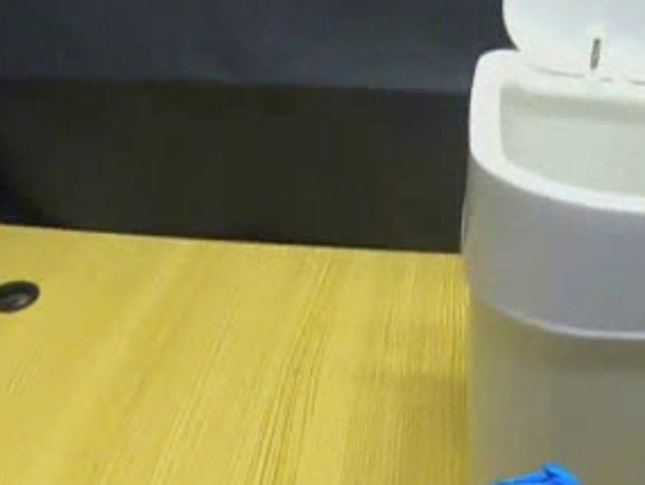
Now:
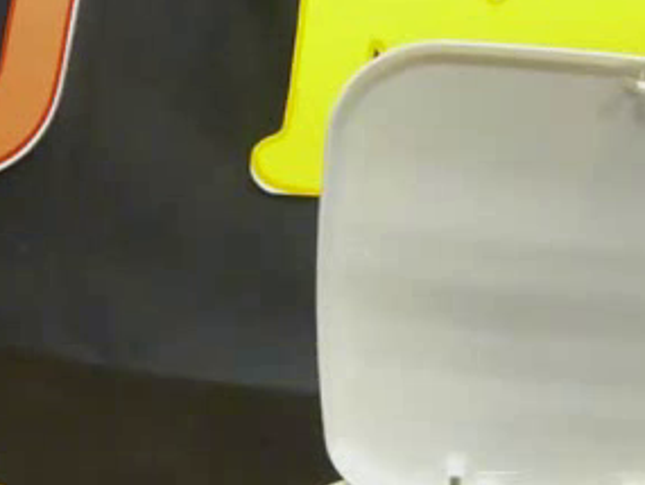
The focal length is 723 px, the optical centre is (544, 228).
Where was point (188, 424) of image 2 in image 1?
[309, 144]
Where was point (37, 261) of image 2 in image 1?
[176, 7]
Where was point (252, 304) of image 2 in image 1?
[387, 19]
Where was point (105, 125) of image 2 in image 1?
out of view
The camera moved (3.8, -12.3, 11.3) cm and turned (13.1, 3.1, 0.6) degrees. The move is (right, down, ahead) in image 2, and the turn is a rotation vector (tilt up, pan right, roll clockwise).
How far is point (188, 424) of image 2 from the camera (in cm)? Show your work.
In image 1: (309, 144)
Lens distortion: too large to triangulate
Depth ≈ 53.2 cm
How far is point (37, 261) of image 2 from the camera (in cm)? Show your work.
In image 1: (176, 7)
Lens distortion: too large to triangulate
Depth ≈ 48.7 cm
